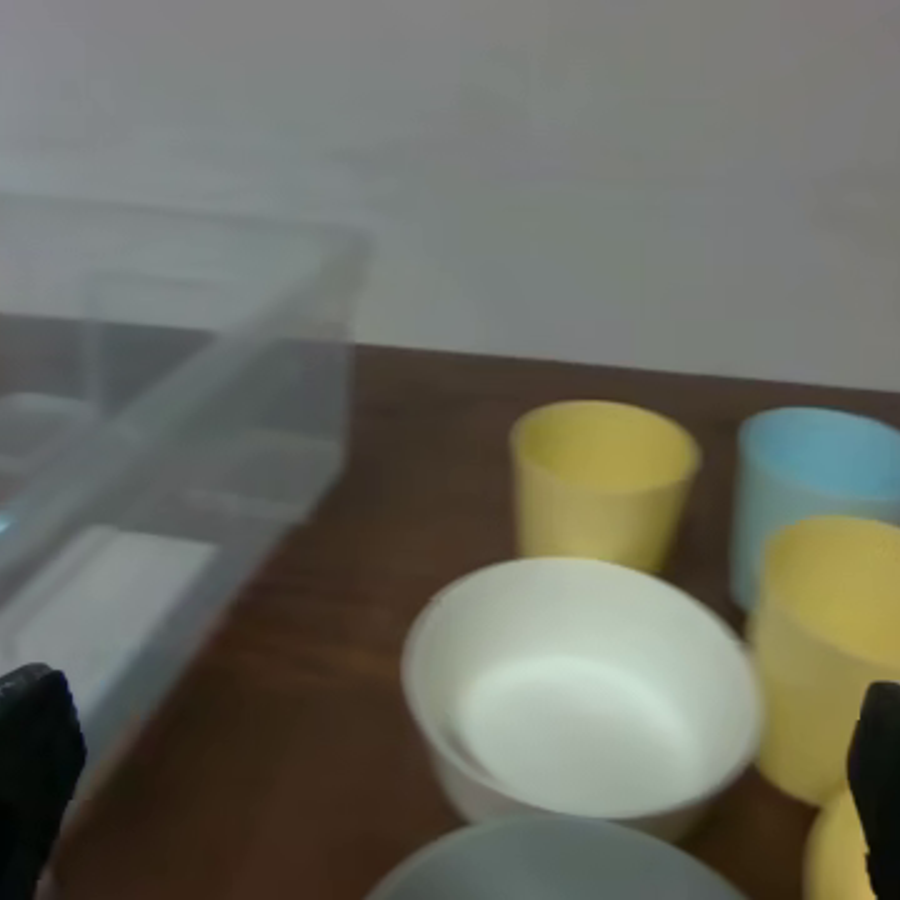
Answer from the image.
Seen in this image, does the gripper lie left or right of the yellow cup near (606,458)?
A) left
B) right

A

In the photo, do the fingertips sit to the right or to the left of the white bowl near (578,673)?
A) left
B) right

A

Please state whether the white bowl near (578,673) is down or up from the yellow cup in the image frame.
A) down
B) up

A

